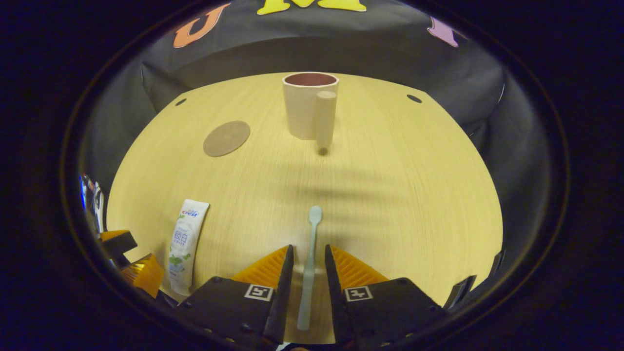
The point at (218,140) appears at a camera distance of 8.8 inches.
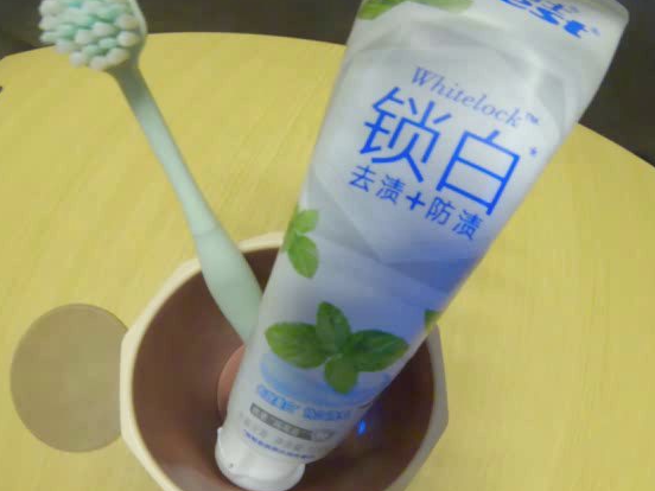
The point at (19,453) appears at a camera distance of 5.3 inches.
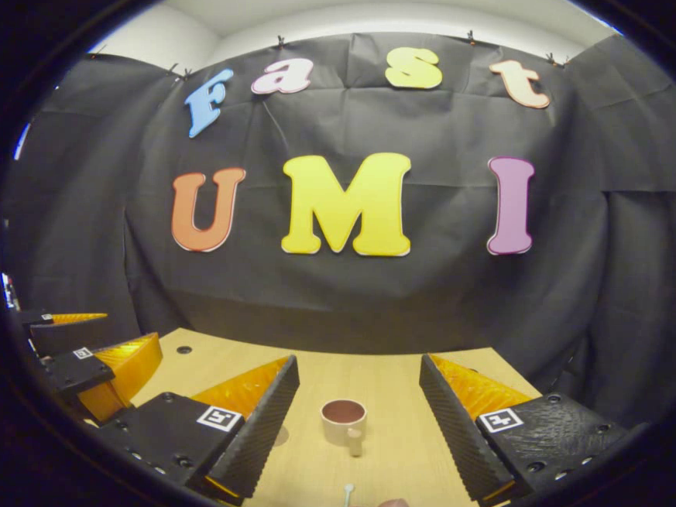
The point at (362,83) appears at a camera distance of 24.4 inches.
